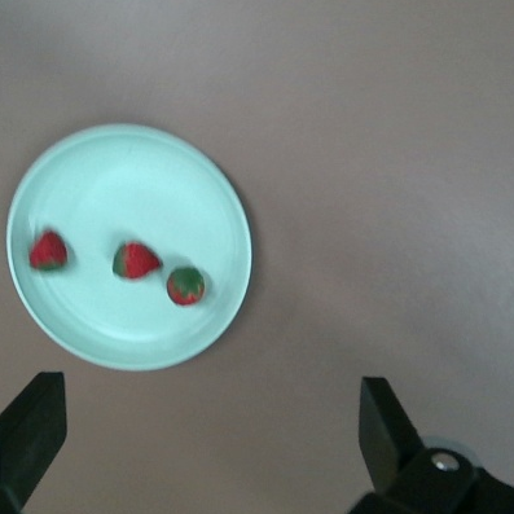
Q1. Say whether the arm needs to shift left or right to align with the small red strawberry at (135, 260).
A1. left

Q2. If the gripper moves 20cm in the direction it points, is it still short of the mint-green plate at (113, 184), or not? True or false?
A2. True.

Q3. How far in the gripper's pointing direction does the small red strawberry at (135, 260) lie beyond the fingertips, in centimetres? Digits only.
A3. 24.2

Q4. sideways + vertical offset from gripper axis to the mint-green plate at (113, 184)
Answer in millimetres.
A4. left: 99; up: 65

